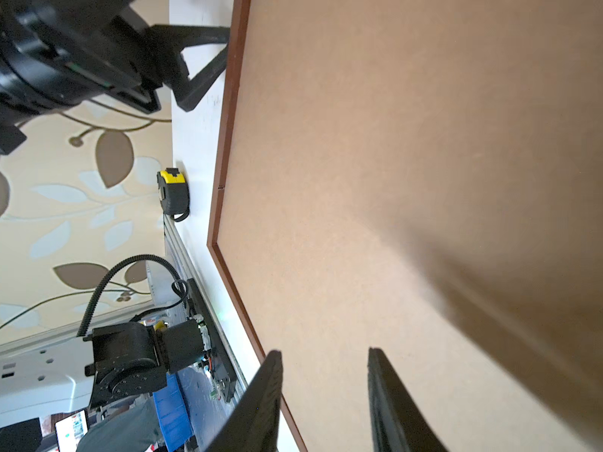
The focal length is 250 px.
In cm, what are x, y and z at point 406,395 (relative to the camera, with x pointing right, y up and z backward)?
(3.0, -4.5, -7.0)

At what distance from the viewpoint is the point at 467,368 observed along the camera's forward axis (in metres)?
0.103

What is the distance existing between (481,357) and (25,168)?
66.1 centimetres

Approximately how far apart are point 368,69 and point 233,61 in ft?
0.467

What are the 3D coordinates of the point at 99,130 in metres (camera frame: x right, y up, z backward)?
(-0.361, 0.161, -0.488)

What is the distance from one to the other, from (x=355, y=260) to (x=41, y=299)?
2.480 ft

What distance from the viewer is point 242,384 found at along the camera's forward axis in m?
0.357

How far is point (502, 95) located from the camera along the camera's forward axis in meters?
0.072

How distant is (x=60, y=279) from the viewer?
0.598 meters

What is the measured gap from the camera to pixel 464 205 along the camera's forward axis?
8.8cm

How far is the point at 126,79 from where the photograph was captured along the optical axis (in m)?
0.179

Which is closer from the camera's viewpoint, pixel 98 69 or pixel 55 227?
pixel 98 69

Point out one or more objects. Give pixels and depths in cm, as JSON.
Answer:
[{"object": "plain brown backing board", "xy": [423, 196], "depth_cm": 10.0}]

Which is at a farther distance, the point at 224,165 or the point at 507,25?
the point at 224,165

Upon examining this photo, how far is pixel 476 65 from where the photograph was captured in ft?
0.250

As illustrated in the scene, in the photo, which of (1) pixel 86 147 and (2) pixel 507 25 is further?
(1) pixel 86 147

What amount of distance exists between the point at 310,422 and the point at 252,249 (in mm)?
146

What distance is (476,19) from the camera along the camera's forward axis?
0.075 metres
